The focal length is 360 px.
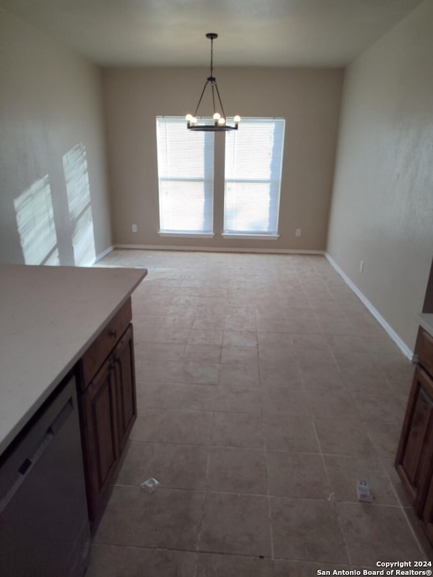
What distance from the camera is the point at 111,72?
5.28 meters

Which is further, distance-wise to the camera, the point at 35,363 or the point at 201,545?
the point at 201,545

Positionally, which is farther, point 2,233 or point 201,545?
point 2,233

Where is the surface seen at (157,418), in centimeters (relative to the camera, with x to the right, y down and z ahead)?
(-36, 79, 219)

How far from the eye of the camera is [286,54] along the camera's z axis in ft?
14.5

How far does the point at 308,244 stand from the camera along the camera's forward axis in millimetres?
5930

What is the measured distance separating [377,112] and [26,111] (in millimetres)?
3544

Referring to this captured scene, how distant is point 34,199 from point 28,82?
1.09 m

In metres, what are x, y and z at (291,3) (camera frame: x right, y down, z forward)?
(0.61, -2.30, 2.91)

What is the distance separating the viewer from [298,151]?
18.0 feet

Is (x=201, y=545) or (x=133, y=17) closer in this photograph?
(x=201, y=545)

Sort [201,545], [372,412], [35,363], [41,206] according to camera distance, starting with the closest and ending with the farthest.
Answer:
[35,363] → [201,545] → [372,412] → [41,206]

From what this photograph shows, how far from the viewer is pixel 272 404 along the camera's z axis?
235cm

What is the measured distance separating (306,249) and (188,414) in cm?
432

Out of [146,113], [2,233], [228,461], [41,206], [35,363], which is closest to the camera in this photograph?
[35,363]

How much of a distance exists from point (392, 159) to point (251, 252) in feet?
9.41

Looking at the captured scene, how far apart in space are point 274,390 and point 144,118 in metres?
4.69

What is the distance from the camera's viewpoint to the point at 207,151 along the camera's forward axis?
5590 mm

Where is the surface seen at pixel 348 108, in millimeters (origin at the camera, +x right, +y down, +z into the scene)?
(1777, -2430, 4879)

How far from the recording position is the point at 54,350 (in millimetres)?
1149

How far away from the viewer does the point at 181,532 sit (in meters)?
1.52

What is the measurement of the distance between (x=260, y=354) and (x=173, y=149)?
12.9 ft

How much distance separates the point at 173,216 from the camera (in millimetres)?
5969
